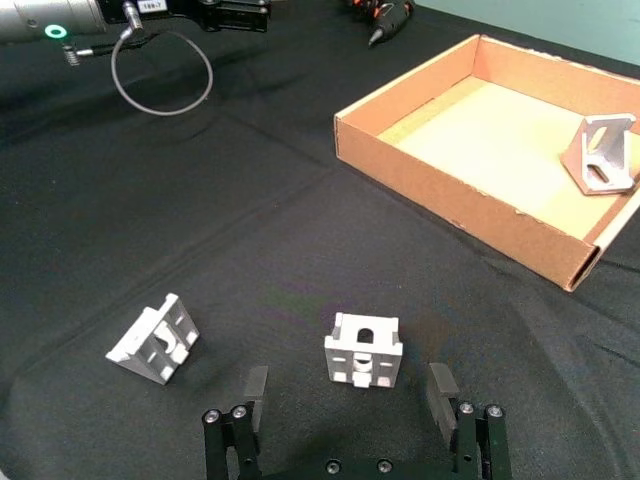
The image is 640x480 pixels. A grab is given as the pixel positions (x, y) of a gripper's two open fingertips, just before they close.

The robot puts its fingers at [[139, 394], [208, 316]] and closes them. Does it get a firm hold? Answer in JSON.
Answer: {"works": true}

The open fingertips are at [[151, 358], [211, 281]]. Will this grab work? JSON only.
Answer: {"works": false, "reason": "finger_hits_object"}

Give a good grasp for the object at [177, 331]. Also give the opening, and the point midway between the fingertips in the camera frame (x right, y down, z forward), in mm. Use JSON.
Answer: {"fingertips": [[114, 404], [193, 293]], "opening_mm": 70, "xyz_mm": [-88, 56, 213]}

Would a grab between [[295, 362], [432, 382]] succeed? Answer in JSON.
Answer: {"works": true}

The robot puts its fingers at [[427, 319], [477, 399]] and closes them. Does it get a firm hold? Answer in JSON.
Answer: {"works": false, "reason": "misses"}

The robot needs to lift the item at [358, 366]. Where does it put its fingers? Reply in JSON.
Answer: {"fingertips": [[336, 424], [381, 329]]}

